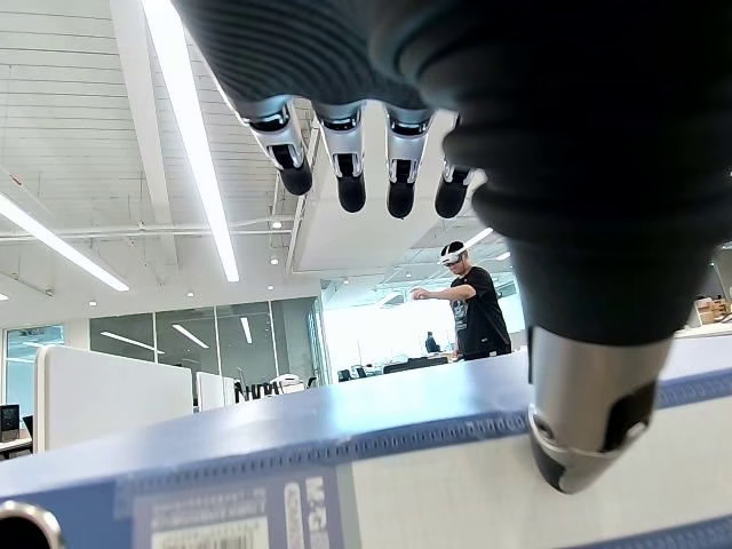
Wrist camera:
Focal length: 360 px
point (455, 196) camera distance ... 166 mm.
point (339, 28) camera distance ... 64 mm.
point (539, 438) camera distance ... 79 mm.
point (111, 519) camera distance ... 82 mm.
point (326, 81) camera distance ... 76 mm.
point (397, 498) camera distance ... 84 mm.
